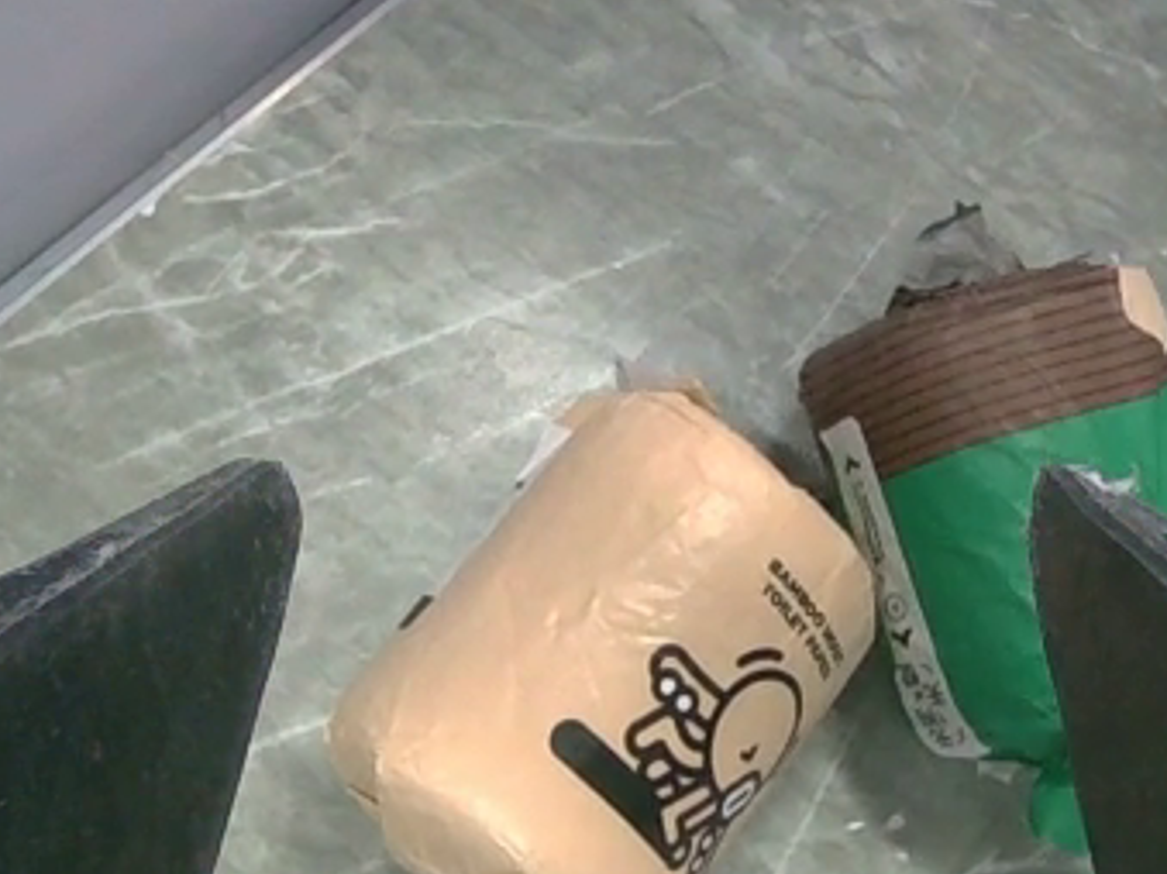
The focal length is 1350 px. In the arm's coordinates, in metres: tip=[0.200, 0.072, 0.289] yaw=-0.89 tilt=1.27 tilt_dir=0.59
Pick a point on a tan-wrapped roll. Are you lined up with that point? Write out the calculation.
Tan-wrapped roll: at (597, 696)
Where the gripper would land if it went straight down: (524, 695)
Offset right in the picture ≈ 0.017 m
Offset up in the picture ≈ 0.000 m
Picture right, in the arm's axes = (cos(yaw), sin(yaw)) = (cos(-0.89), sin(-0.89)) = (0.629, -0.777)
Picture up, in the arm's axes = (-sin(yaw), cos(yaw)) = (0.777, 0.629)
Move = offset right × picture right + offset up × picture up = 0.017 × (0.629, -0.777) + 0.000 × (0.777, 0.629) = (0.011, -0.013) m
New position = tip + move = (0.200, 0.072) + (0.011, -0.013) = (0.211, 0.059) m
Distance to move = √(0.011² + (-0.013)²) = 0.017 m
Lined up (within 0.02 m)? 0.017 < 0.02, so yes
